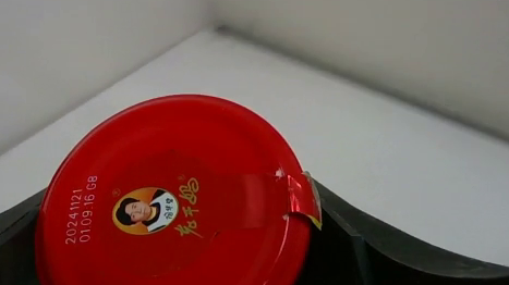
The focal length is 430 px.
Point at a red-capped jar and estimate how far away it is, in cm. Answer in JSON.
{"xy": [172, 248], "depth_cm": 9.0}
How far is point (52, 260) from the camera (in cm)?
9.4
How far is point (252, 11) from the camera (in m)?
0.777
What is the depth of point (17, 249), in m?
0.092
